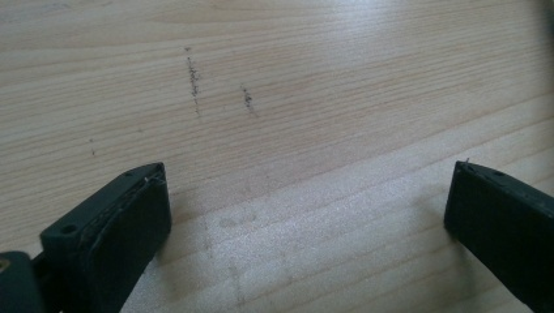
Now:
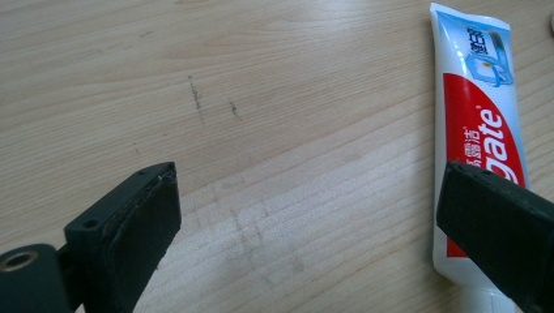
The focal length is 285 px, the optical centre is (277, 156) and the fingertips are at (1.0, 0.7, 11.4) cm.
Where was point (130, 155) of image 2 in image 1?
[82, 159]
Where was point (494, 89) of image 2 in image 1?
out of view
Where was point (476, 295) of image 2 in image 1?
out of view
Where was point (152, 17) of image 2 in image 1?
out of view
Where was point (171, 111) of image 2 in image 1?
[155, 96]
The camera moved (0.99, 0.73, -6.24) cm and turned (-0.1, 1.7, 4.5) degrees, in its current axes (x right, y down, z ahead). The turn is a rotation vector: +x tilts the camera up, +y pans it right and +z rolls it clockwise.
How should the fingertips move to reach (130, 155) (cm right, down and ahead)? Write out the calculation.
Same point in image 1: (82, 159)
Lens distortion: small
Without the rotation = (82, 159) rotated by (0.1, -1.7, -4.5) degrees = (70, 175)
Shift in x = 70 - 130 = -60 px
Pixels from centre = 70 - 277 = -207 px
Depth = (focal length × move right - pixels from centre × move ahead) / shift = (285 × 0.99 - (-207) × (-6.24)) / (-60) = (282.15 - 1291.68) / (-60) = -1009.53 / (-60) = 16.8 cm
Right of the camera = (x - centre x) × depth / focal length = (130 - 277) × 16.8 / 285 = -8.7 cm
Down from the camera = (y - centre y) × depth / focal length = (155 - 156) × 16.8 / 285 = -0.1 cm
From the fingertips = (right, down, depth) - fingertips = (-8.7, -0.1, 16.8) - (1.0, 0.7, 11.4) = (-9.7, -0.8, 5.4) cm
Between the fingers? no
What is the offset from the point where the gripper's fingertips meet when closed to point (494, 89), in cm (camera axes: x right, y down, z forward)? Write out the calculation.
Same point in image 1: out of view, so can't triangulate
Depth ≈ 15.0 cm
Right of the camera ≈ 11.6 cm
Down from the camera ≈ -3.6 cm
From the fingertips = (right, down, depth) - fingertips = (11.6, -3.6, 15.0) - (1.0, 0.7, 11.4) = (10.6, -4.3, 3.6) cm
Between the fingers? no
